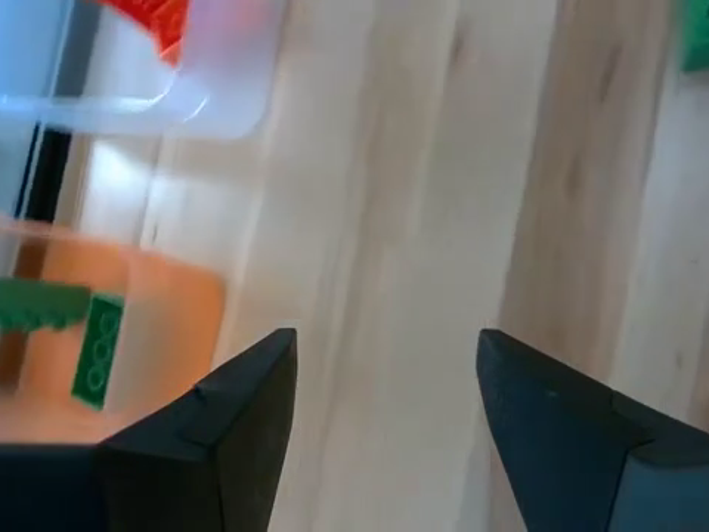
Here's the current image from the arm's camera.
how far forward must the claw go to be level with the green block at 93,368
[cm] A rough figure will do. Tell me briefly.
Approx. 14 cm.

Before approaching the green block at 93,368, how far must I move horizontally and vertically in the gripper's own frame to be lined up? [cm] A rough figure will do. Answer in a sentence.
It's 16 cm left and 9 cm down in the gripper's frame.

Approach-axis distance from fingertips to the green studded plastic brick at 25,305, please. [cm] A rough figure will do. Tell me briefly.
15 cm from the fingertips.

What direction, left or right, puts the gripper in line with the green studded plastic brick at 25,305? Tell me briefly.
Confirmed: left.

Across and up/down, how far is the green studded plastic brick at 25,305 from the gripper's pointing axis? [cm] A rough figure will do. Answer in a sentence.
It's 20 cm left and 6 cm down.

